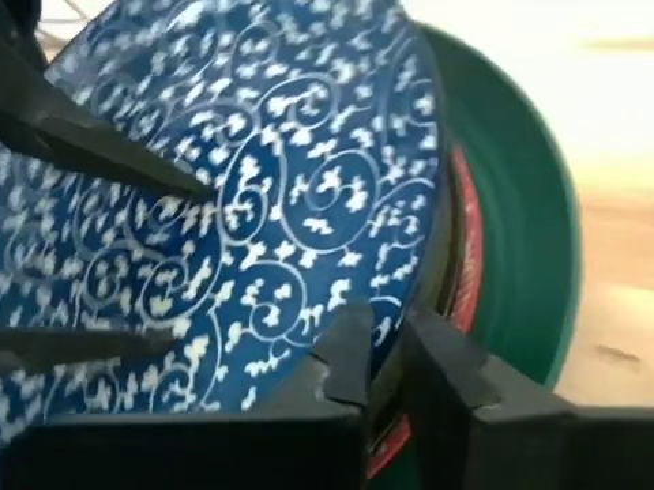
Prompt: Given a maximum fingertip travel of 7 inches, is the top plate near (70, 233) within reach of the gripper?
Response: Yes.

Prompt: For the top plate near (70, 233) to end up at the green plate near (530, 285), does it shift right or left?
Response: right

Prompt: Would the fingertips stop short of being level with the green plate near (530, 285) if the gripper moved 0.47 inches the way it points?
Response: Yes.

